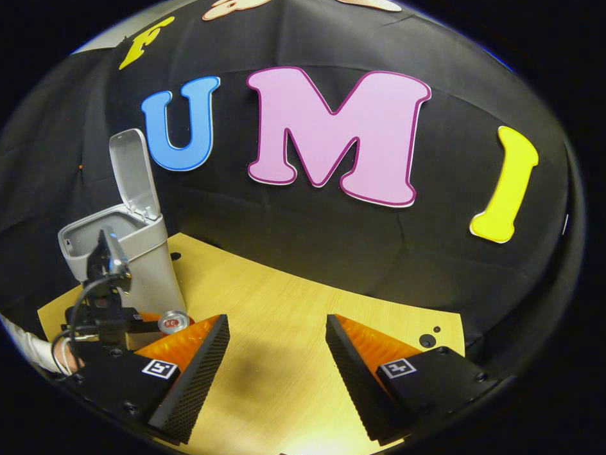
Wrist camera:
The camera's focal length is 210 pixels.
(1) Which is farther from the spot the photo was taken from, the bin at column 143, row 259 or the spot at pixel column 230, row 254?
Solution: The spot at pixel column 230, row 254 is farther.
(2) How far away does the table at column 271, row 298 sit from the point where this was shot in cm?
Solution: The camera is 54.4 cm from the table at column 271, row 298.
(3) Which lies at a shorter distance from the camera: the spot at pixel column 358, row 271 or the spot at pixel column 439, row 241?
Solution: The spot at pixel column 439, row 241 is the nearer one.
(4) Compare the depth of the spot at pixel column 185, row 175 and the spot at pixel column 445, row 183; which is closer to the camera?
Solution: Going with the spot at pixel column 445, row 183.
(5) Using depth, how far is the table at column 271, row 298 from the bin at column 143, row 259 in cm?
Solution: ~36.5 cm
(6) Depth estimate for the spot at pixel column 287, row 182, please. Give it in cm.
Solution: The camera is 46.5 cm from the spot at pixel column 287, row 182.
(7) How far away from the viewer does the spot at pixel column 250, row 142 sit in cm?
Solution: Around 43.8 cm.
